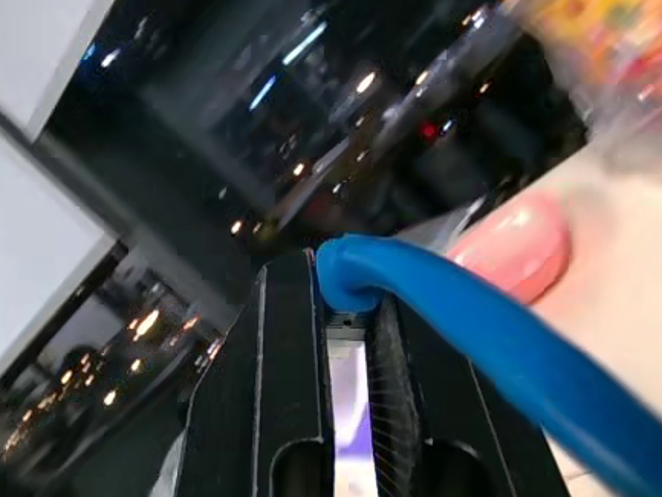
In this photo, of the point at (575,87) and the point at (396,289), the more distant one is the point at (575,87).
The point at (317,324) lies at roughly 7.1 cm from the camera.
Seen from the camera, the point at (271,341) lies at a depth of 6.9 cm.
